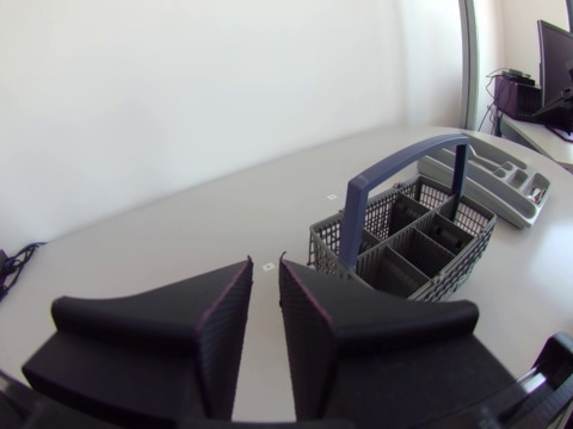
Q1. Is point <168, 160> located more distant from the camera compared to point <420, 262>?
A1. Yes.

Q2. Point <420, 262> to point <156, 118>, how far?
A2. 635 mm.

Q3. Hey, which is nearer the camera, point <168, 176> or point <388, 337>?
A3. Point <388, 337>.

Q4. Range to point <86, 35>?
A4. 389 mm.

